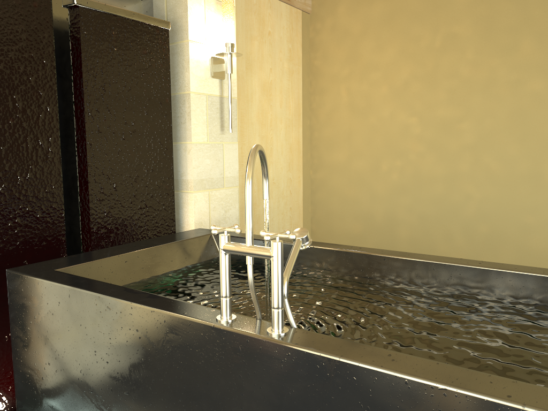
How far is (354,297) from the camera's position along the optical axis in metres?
1.78

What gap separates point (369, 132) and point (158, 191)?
2396 millimetres

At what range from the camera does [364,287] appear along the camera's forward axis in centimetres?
190

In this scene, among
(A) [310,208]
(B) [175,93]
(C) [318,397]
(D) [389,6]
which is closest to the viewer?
(C) [318,397]

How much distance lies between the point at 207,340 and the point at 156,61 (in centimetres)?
194

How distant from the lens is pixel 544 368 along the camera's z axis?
3.94 ft

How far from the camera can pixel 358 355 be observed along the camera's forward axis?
1028 millimetres

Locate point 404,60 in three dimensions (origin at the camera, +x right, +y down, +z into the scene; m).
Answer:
(1.17, -1.23, 4.23)

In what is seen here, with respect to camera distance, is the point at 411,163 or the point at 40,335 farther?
the point at 411,163

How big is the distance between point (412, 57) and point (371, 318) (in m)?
3.23

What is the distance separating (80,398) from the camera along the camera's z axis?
1.60 m

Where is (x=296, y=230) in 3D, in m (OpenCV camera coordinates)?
(0.06, 0.09, 1.33)

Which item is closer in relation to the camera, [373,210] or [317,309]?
[317,309]

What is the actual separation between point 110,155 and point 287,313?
1.66 meters

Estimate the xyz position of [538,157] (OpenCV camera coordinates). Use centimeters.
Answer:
(207, -32, 372)

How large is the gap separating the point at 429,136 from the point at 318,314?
299 centimetres

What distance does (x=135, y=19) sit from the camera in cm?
257

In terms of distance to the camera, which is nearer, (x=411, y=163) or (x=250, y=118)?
(x=250, y=118)

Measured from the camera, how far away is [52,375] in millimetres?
1687

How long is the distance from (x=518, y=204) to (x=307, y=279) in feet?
8.50

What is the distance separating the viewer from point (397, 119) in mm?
4318

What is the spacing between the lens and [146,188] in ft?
8.85

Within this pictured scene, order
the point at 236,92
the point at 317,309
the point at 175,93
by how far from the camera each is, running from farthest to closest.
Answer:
1. the point at 236,92
2. the point at 175,93
3. the point at 317,309
